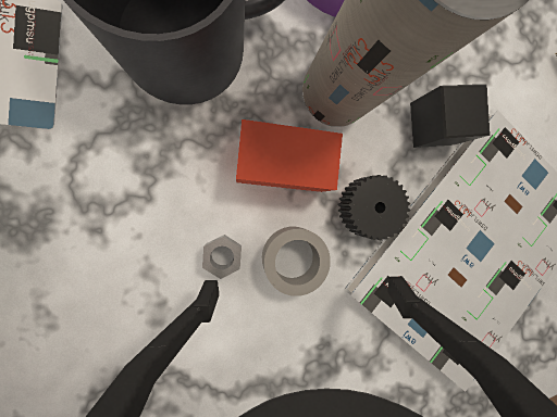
To point right at the card, I need to shift 7.1 inches to the left and 5.2 inches up.
To reach the gear, the hand has to go right.
Measured left/right from the fingertips, the book sits 5.3 inches to the right.
